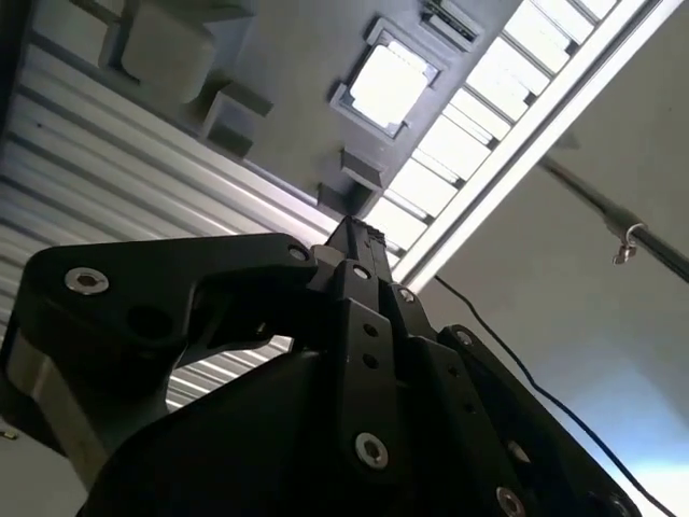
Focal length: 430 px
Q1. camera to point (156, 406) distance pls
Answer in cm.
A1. 6.9 centimeters

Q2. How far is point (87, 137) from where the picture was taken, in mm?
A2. 324 millimeters

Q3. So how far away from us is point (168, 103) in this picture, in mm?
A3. 308 millimeters

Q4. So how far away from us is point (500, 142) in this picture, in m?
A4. 0.332 meters

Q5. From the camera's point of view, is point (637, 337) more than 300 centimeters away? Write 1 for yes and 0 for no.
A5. 0

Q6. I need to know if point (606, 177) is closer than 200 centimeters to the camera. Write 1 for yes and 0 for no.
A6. 1

